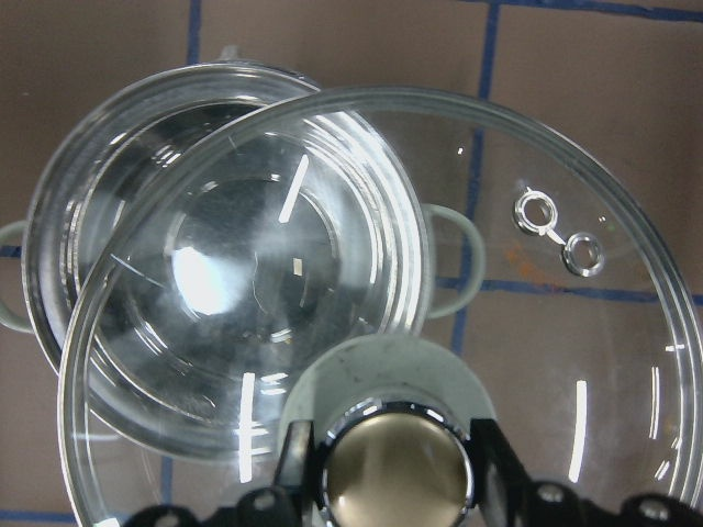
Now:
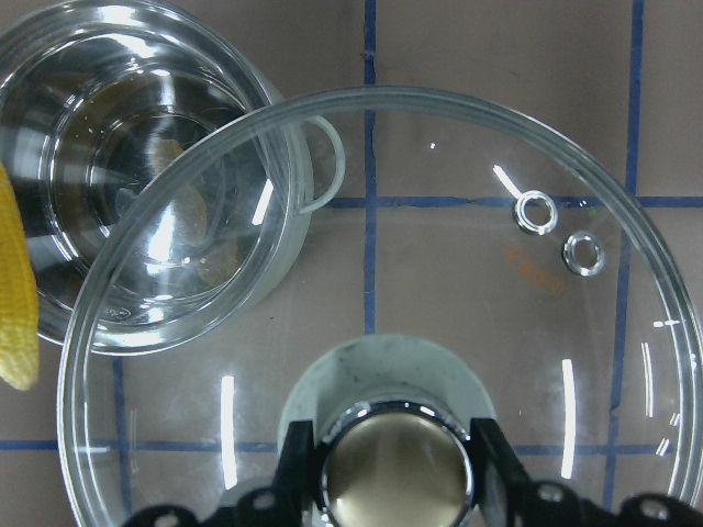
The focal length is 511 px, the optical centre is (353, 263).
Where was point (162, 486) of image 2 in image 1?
out of view
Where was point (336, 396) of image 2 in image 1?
moved
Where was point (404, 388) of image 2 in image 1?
moved
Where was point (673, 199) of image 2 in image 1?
out of view
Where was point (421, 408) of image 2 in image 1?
moved
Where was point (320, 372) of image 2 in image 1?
moved
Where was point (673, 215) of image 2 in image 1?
out of view
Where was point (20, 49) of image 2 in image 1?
[133, 112]
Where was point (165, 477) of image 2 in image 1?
out of view
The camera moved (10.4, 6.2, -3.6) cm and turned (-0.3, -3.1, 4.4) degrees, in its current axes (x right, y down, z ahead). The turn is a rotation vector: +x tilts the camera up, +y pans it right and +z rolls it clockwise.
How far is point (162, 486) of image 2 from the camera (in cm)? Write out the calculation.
Match in image 1: out of view, so can't triangulate
Estimated depth ≈ 48.4 cm
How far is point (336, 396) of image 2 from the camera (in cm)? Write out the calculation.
Match in image 1: it moved, so can't triangulate
Estimated depth ≈ 15.5 cm
